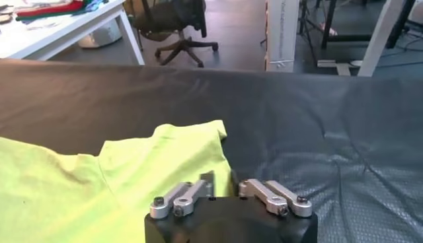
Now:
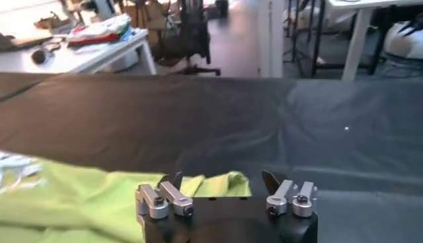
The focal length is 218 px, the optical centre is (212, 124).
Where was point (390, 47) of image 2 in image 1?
[413, 14]
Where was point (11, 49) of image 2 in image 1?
out of view
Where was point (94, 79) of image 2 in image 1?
[36, 71]
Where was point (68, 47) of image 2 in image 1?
[17, 20]
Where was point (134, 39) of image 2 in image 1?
[105, 9]
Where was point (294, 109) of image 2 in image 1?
[353, 142]
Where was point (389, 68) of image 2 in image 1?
[412, 39]
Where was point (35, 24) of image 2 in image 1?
out of view
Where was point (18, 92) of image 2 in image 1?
out of view
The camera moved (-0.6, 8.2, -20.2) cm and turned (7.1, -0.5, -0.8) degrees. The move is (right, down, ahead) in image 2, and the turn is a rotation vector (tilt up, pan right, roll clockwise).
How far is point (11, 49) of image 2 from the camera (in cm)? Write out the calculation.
In image 1: out of view, so can't triangulate
Estimated depth ~ 121.4 cm
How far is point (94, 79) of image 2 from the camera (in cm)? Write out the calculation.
In image 1: (36, 71)
Lens distortion: small
With the camera's turn undone = (36, 71) rotated by (-7.1, 0.5, 0.8) degrees = (44, 97)
Disparity in x = 44 - 94 = -50 px
Pixels from centre = 44 - 212 = -168 px
Depth = (focal length * move right - pixels from centre * move ahead) / disparity = (218 * (-0.6) - (-168) * (-20.2)) / (-50) = (-130.8 - 3393.6) / (-50) = -3524.4 / (-50) = 70.5 cm
